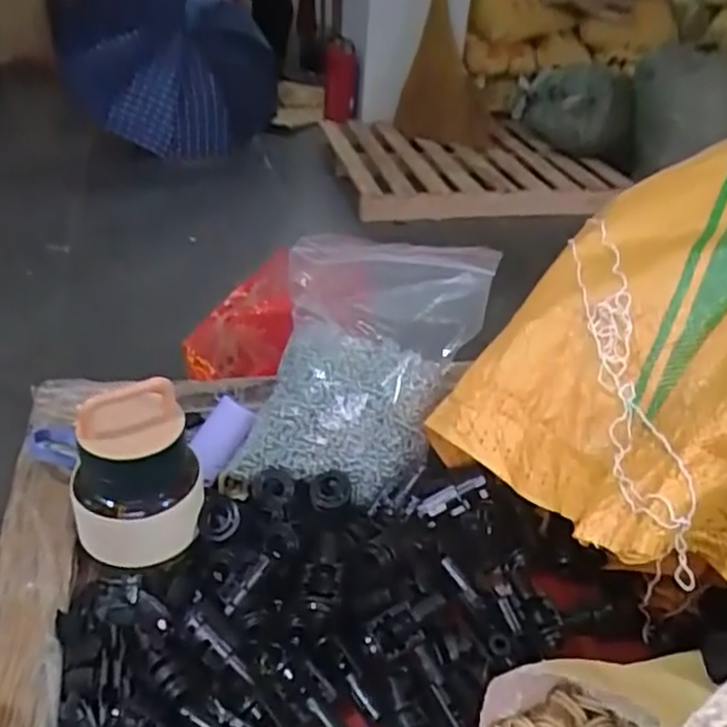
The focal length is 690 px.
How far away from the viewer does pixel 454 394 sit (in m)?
0.451

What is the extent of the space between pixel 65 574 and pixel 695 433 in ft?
1.235

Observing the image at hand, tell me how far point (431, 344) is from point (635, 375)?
0.471 feet

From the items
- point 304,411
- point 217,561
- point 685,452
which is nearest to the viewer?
point 685,452

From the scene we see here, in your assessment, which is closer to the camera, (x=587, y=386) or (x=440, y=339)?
(x=587, y=386)

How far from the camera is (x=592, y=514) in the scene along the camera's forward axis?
0.381 meters

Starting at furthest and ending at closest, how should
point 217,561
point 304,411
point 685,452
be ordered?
point 304,411
point 217,561
point 685,452

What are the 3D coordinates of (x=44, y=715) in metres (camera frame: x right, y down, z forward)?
(-0.164, 0.181, 0.356)

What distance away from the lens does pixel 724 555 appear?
15.35 inches

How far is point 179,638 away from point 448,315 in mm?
287

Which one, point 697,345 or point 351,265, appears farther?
point 351,265

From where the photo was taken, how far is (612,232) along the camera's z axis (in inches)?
18.47

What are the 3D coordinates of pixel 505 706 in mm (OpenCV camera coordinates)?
(75, 181, 365)

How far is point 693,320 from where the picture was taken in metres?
0.434

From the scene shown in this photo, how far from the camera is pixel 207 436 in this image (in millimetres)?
535

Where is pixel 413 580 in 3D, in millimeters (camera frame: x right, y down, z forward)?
(31, 136, 432)

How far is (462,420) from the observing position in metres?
0.448

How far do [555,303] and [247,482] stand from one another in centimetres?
24.7

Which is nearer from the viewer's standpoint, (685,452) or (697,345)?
(685,452)

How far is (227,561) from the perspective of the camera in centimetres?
41.7

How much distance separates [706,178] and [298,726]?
1.412ft

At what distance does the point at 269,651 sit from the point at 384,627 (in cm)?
7.0

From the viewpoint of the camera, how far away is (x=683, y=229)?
1.516ft
